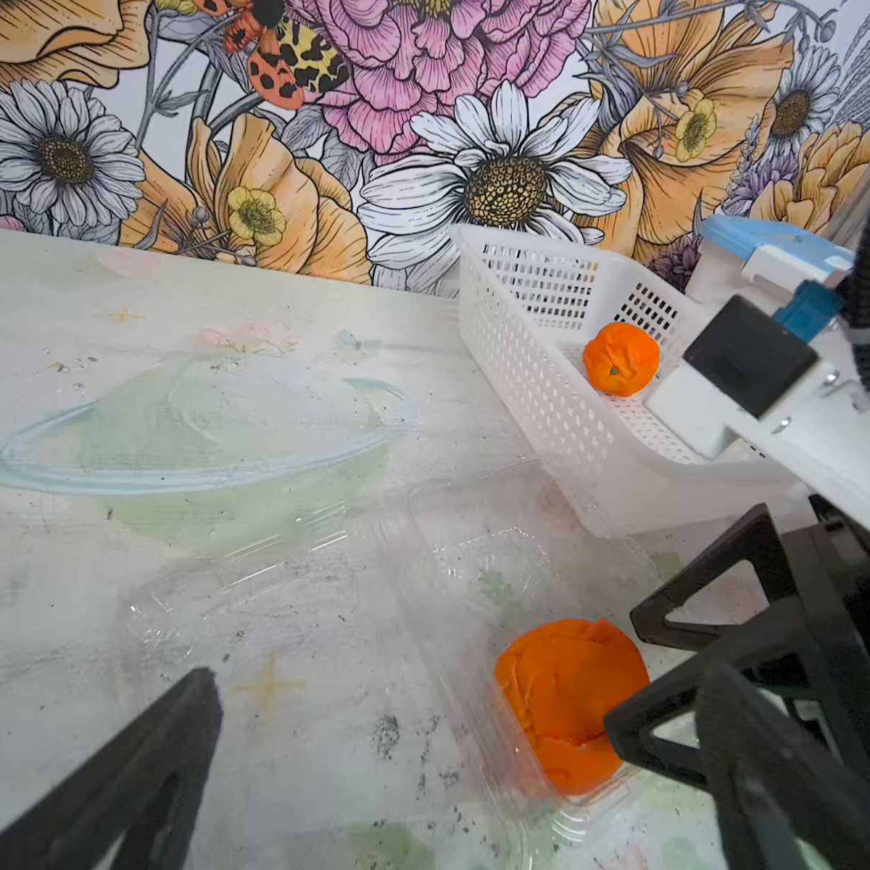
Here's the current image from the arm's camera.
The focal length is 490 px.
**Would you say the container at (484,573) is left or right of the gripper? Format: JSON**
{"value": "right"}

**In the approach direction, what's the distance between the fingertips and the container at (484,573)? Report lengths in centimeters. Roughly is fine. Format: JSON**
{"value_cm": 17}

